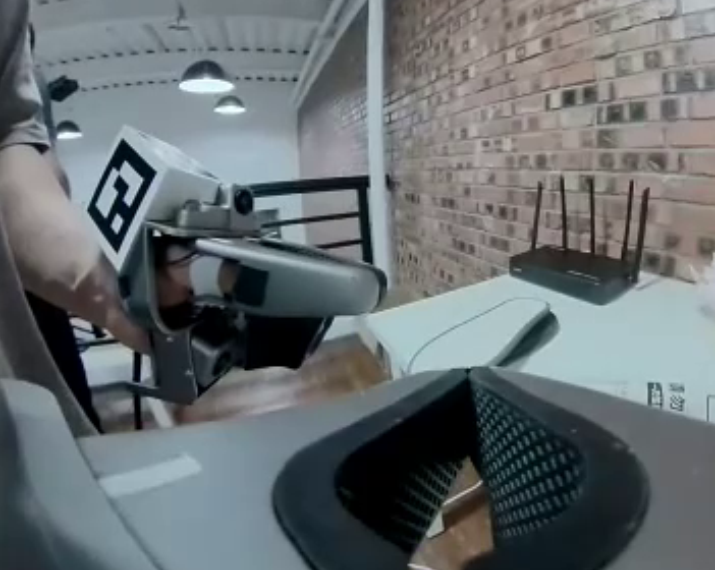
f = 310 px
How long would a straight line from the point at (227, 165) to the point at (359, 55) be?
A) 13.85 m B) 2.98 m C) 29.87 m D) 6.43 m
B
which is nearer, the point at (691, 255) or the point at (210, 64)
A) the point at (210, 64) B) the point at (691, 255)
B
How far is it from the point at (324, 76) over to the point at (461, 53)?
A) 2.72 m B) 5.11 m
A
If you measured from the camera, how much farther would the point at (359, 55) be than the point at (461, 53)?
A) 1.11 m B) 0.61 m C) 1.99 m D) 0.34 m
A
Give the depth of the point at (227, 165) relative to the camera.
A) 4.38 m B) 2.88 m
A
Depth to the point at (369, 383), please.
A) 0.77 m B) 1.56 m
B
